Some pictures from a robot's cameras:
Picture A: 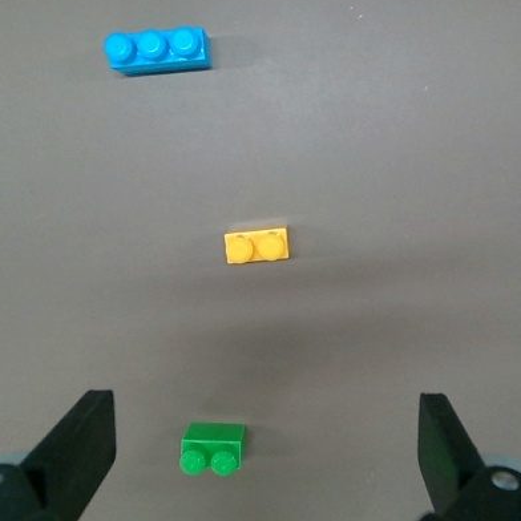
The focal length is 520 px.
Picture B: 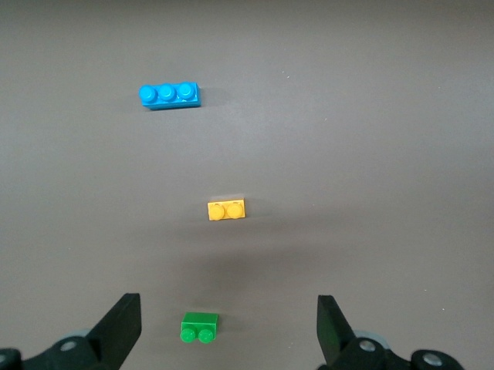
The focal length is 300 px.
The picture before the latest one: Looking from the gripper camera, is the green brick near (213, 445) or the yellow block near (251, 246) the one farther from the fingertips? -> The green brick.
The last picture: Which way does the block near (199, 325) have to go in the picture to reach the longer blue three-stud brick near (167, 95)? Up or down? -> Up.
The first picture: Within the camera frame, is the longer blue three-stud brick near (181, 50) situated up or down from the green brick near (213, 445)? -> Up.
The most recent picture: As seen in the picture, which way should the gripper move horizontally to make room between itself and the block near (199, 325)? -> Right.
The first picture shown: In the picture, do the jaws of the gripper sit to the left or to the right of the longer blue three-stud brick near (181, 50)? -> Right.
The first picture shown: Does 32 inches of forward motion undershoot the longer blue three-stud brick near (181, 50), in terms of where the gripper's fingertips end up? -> Nope.
